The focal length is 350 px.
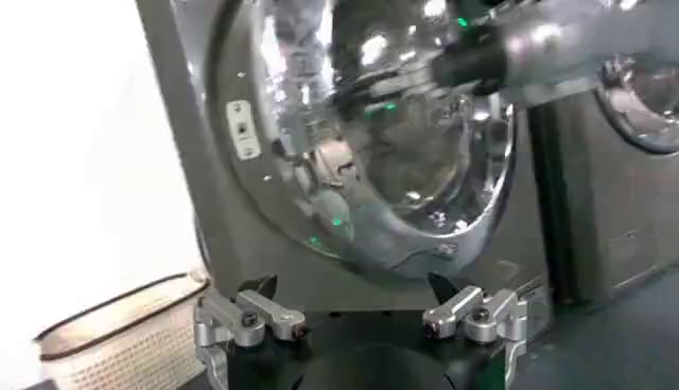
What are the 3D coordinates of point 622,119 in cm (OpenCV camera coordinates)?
(62.5, -17.8, 77.1)

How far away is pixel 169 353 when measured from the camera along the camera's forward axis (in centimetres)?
77.6

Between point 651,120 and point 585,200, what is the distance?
25.3cm

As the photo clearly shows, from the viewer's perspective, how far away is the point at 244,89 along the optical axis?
45.5 centimetres

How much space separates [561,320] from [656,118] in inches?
20.14

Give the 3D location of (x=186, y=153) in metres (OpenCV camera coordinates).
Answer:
(-0.204, -0.061, 0.461)

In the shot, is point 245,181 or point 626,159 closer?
point 245,181

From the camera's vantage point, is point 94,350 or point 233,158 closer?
point 233,158

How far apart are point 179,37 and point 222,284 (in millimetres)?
328

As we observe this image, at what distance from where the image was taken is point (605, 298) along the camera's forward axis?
788 millimetres

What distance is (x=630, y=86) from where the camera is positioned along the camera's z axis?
808 millimetres

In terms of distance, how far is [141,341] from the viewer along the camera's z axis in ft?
2.42

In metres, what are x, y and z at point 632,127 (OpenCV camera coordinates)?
(0.656, -0.161, 0.779)

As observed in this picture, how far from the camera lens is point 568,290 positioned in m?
0.79

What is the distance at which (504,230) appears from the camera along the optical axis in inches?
26.93

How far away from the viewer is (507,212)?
27.12 inches

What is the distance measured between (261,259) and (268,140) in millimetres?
166

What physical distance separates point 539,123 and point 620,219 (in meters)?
0.30

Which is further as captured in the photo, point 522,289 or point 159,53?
point 522,289

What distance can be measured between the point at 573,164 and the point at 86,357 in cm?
108.8

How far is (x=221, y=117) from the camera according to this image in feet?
1.51
